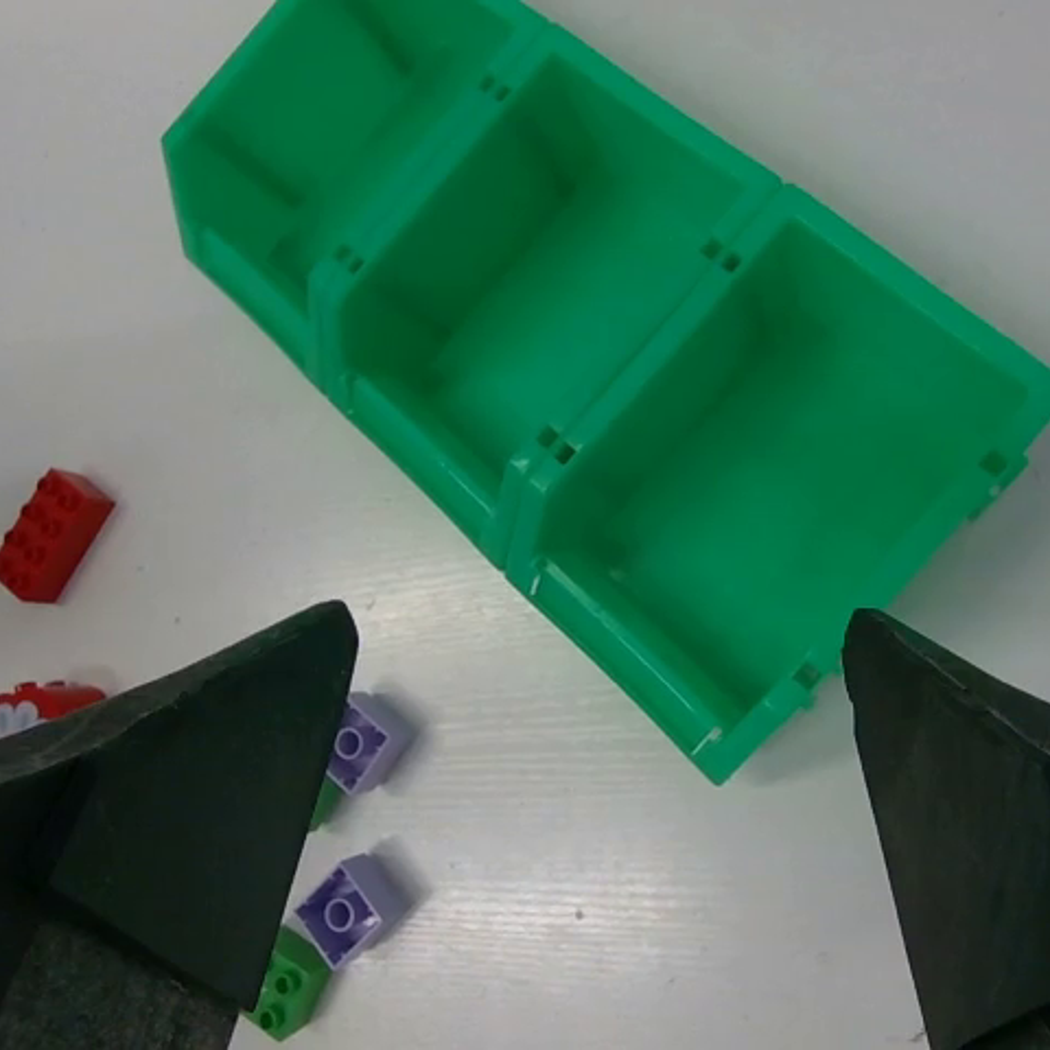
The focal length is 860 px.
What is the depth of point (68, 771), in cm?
7.8
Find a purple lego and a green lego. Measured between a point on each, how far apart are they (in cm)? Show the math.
Purple lego: at (357, 902), depth ~ 36.3 cm
Green lego: at (294, 983), depth ~ 36.2 cm
Gap in the image plane ~ 4.4 cm
Depth gap = 36.3 - 36.2 = 0.1 cm
Total distance = sqrt(gap in the image plane**2 + depth gap**2) = sqrt(4.4**2 + 0.1**2) = 4.4 cm
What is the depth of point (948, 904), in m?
0.100
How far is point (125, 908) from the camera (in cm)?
8.4
